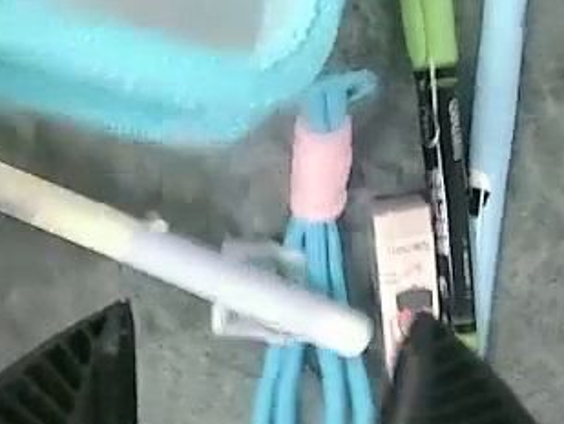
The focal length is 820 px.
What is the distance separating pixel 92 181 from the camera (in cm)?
22.8

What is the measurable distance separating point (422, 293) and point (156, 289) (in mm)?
75

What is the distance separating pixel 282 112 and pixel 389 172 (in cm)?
3.5

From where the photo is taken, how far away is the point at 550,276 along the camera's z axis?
0.247 m

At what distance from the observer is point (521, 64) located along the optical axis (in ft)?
0.748

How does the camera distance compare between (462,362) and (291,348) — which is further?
(291,348)

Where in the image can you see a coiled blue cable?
(309, 393)

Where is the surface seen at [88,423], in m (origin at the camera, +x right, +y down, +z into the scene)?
(-0.026, 0.029, 0.111)

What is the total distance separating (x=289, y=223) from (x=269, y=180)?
1.4 cm

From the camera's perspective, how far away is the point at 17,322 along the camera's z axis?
0.236m

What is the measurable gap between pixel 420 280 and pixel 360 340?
0.024 metres

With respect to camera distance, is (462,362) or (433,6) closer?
(462,362)

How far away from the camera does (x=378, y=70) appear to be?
228mm

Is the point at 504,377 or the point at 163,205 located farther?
the point at 504,377

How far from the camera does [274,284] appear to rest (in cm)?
23.1

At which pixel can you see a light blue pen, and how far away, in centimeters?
[499,112], 22.8 centimeters

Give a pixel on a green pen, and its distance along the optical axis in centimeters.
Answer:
(431,74), 22.1 centimeters

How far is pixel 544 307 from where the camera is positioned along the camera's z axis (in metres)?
0.249

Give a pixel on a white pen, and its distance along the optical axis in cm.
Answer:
(101, 231), 22.5 cm

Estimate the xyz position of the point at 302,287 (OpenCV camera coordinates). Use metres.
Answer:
(0.006, 0.021, 0.234)

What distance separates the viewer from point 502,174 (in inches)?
9.09
